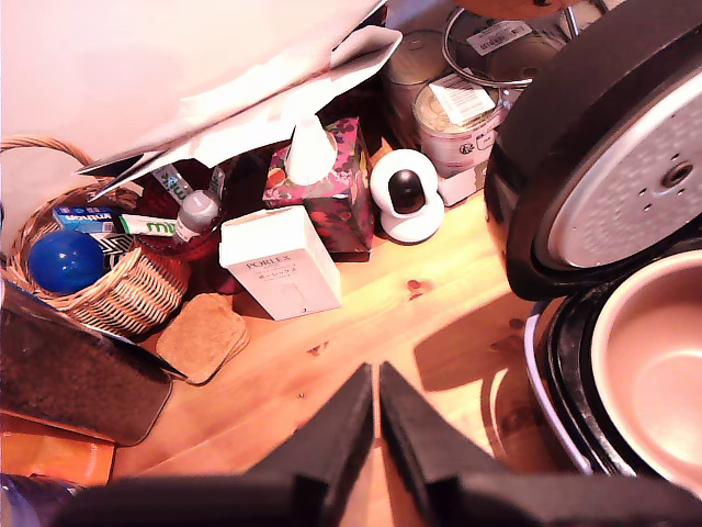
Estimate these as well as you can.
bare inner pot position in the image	(658, 361)
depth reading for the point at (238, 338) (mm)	635
